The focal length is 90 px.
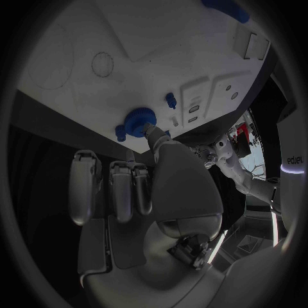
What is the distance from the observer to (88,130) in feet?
0.43

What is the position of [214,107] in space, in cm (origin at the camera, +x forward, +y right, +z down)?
(17.1, 15.7, -9.3)

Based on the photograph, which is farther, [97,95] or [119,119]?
[119,119]

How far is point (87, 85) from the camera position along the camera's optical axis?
0.229 feet

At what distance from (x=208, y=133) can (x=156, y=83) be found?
0.36 m

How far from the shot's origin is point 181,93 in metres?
0.12

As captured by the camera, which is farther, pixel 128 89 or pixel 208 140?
pixel 208 140

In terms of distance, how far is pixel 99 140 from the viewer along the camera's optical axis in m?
0.17

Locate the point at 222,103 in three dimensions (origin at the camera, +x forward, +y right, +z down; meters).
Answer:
(0.162, 0.181, -0.103)

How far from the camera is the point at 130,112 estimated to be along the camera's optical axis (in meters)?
0.13

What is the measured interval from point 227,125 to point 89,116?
0.54m

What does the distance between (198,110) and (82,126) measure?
0.23 meters

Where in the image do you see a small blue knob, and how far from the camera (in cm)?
(121, 132), 14.8 cm

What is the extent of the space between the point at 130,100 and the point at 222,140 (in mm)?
359

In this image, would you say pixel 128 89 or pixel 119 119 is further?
pixel 119 119

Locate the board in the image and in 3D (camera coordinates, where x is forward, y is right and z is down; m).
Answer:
[128, 58], at (0.066, -0.025, -0.079)

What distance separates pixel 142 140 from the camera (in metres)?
0.23

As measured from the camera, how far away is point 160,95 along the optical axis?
122mm

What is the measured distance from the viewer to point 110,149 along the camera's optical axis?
0.22 meters
